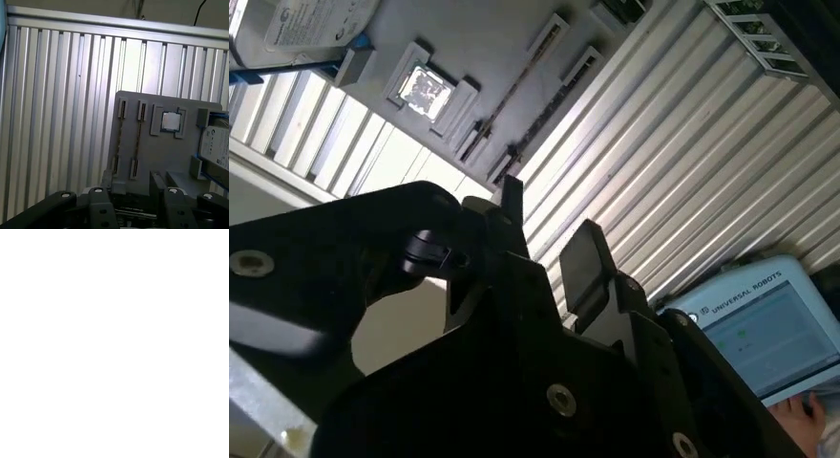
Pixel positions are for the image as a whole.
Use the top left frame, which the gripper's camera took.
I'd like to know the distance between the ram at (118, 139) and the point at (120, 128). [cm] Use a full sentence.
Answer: In the real scene, the ram at (118, 139) and the point at (120, 128) are separated by 2.0cm, point to point.
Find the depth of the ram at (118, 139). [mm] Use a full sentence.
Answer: The ram at (118, 139) is at a depth of 363mm.
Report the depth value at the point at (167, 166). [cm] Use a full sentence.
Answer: Relative to the camera, the point at (167, 166) sits at a depth of 36.8cm.
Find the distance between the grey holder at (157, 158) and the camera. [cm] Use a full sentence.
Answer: In camera coordinates, the grey holder at (157, 158) has a depth of 36.7cm.
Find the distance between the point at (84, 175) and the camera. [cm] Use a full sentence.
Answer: The point at (84, 175) sits 37.7cm from the camera.
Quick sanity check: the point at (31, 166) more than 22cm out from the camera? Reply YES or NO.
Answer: YES.
